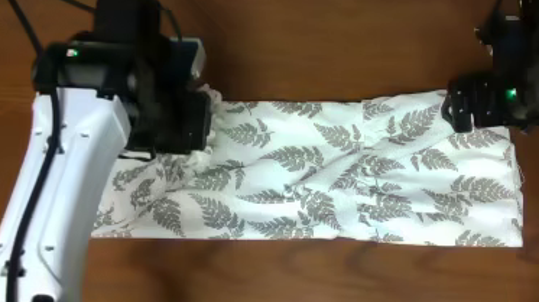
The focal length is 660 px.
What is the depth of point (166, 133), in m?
0.681
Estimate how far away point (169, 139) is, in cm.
69.6
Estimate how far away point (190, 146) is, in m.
0.695
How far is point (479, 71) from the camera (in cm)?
74.4
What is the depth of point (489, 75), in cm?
74.7
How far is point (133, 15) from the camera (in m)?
0.599
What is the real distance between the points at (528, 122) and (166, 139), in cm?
40.5
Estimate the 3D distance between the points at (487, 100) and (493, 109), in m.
0.012
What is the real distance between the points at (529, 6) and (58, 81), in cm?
45.2
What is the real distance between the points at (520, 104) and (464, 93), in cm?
7.4
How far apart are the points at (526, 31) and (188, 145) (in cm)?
36.9
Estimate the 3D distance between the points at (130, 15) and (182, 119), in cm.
13.6
